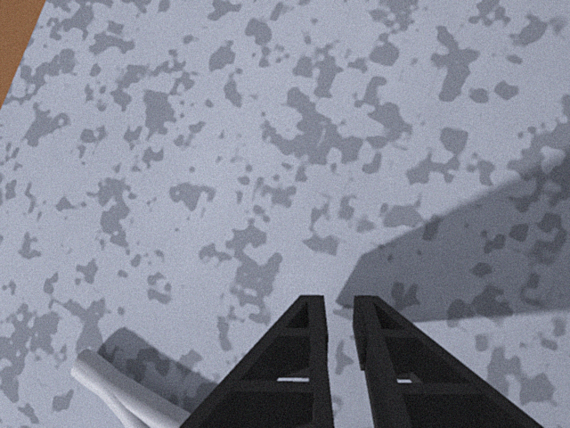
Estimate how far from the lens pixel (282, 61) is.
129 millimeters from the camera.
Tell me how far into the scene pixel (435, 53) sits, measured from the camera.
Estimated at 118 millimeters.
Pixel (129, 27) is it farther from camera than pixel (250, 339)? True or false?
True.
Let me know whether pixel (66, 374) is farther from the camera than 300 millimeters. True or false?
False.
